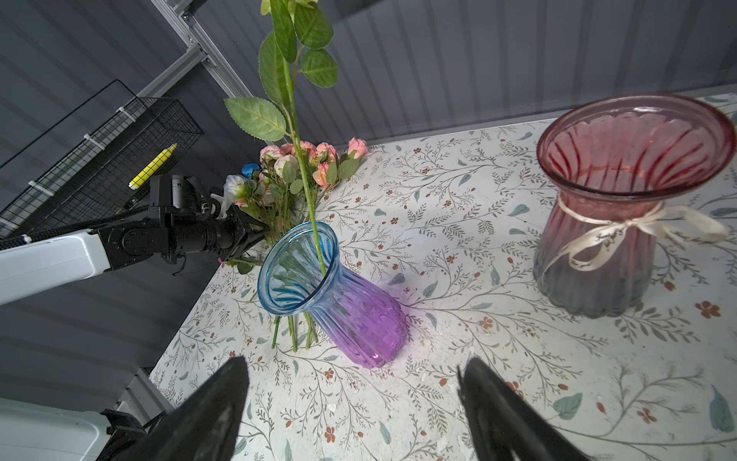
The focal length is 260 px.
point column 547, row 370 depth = 297 millimeters
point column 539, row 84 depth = 493 millimeters
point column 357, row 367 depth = 401 millimeters
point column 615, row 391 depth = 264 millimeters
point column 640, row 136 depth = 201 millimeters
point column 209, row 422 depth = 71 millimeters
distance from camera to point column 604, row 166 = 230 millimeters
